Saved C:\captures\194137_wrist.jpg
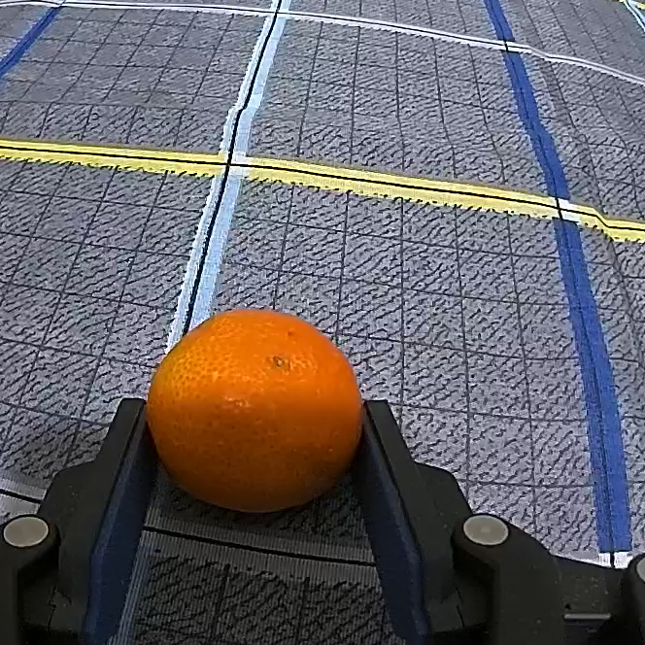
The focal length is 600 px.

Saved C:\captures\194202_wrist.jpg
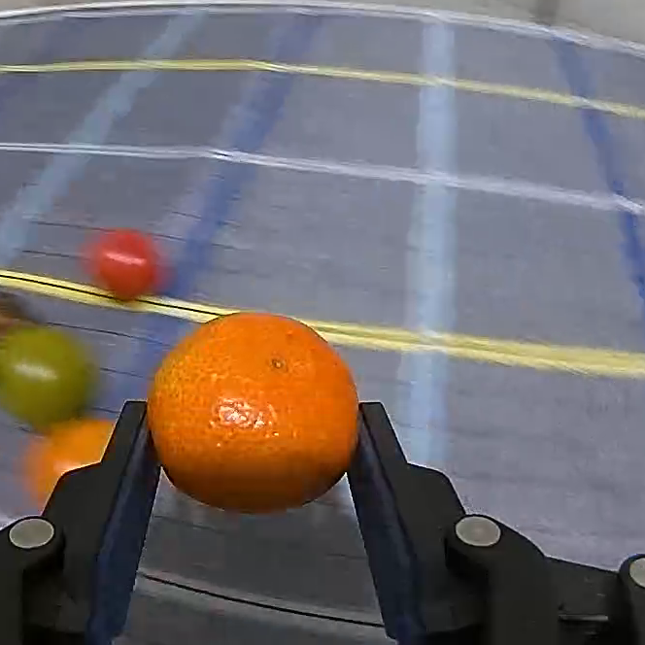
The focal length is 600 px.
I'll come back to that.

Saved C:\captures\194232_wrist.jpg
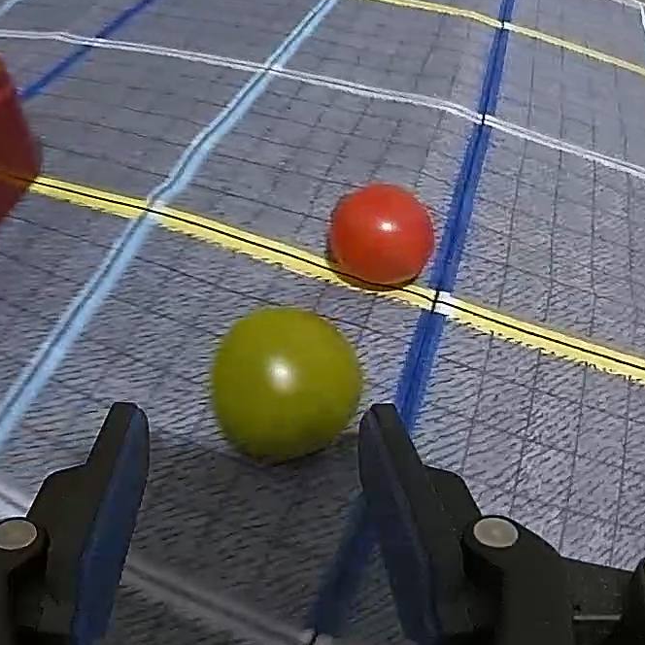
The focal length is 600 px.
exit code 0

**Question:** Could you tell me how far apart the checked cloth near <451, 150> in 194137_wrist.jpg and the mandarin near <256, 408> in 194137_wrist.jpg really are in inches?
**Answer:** 5.0 inches.

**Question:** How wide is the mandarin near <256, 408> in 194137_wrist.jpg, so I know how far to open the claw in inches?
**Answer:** 1.5 inches.

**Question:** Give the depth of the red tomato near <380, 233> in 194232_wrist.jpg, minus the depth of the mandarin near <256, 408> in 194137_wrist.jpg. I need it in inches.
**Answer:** 2.8 inches.

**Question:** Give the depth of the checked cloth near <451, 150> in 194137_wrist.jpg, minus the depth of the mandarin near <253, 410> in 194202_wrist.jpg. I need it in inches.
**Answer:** 3.5 inches.

